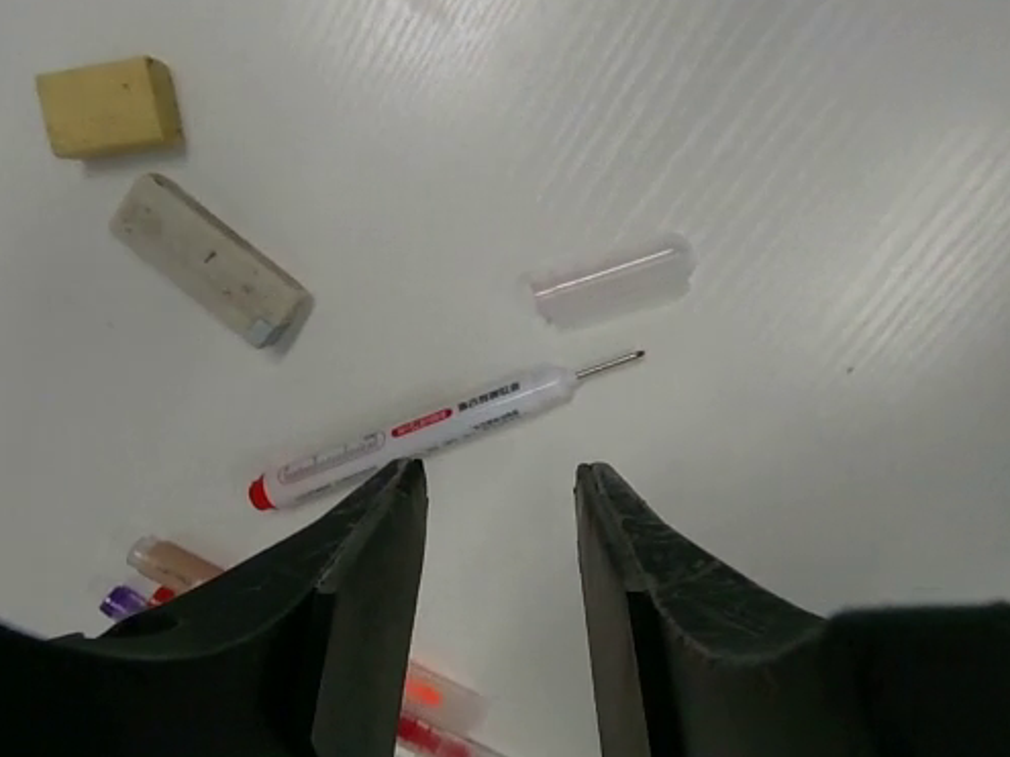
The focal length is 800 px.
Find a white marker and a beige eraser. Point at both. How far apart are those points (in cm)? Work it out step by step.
White marker: pixel (531, 392), depth ≈ 22.8 cm
Beige eraser: pixel (105, 111), depth ≈ 21.2 cm
Gap across the image ≈ 13.7 cm
Depth gap = 22.8 − 21.2 = 1.6 cm
Total distance = √(gap across the image² + depth gap²) = √(13.7² + 1.6²) = 13.8 cm
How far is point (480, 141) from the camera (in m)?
0.217
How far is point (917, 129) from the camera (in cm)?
20.6
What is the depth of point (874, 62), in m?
0.204
